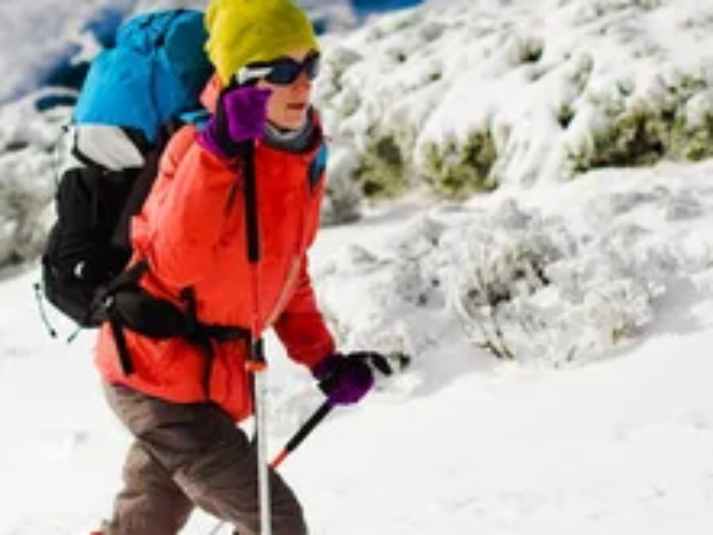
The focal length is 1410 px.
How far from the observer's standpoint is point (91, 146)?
405 cm

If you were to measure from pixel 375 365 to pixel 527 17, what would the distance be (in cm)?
926

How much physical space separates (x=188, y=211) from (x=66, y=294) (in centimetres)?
52

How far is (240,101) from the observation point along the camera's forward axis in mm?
3649

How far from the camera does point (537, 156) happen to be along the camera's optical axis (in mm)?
10010

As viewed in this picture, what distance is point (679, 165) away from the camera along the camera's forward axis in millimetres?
9380

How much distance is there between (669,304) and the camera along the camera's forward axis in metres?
7.26

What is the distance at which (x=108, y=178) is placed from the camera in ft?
13.4

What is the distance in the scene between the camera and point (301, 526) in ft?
14.3

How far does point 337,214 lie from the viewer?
419 inches

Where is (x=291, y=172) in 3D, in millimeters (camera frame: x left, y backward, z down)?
(181, -3934, -266)

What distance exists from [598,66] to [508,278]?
3385 millimetres

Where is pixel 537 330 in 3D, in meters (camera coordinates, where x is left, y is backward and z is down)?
(-0.91, -7.21, 0.32)

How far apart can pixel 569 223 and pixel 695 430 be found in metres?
2.25

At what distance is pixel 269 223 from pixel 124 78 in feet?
2.00

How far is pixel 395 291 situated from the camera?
7668 mm

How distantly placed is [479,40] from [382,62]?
44.7 inches

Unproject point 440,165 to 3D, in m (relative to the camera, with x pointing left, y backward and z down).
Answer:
(-0.63, -10.69, -0.77)
